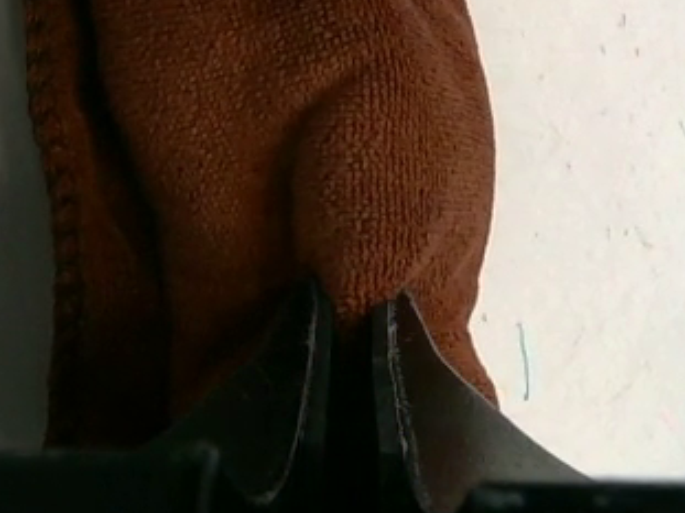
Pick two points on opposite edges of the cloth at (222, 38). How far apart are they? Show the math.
Physical span ≈ 8.0 cm
Endpoints: (28, 67), (464, 4)
Span in pixels = √((464 - 28)² + (67 - 4)²) = 441 px
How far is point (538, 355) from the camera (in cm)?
26.9
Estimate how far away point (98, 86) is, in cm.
15.2
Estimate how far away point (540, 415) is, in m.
0.270
